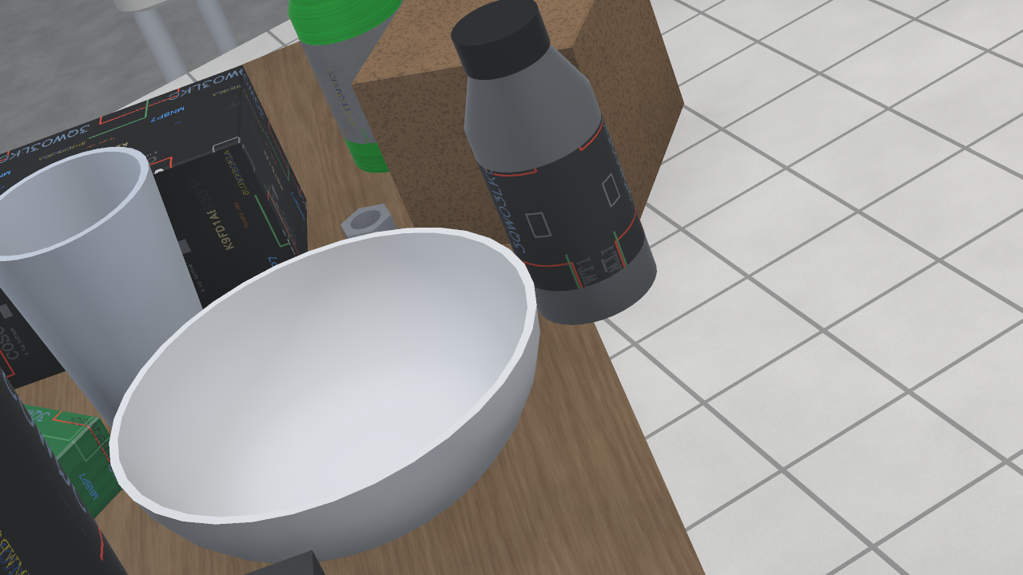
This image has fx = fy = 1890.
(1) Give me the depth of pixel 60,293. Answer in cm. Answer in a sentence.
Solution: It's roughly 64.5 cm from the lens.
(2) please estimate depth for the bowl at 333,396
Answer in cm. Answer in a sentence.
Solution: I'd estimate 65.4 cm.
(3) Where along the depth axis is pixel 336,336, counting from the camera? Answer in cm. Answer in a sentence.
Solution: That's 65.9 cm.
(4) Okay, how far behind pixel 781,315 does pixel 790,8 sit? Answer in cm. Answer in a sentence.
Solution: Pixel 790,8 is farther by 17.2 cm.
(5) Under 85 cm from the camera, the cup at 97,271?
Solution: yep
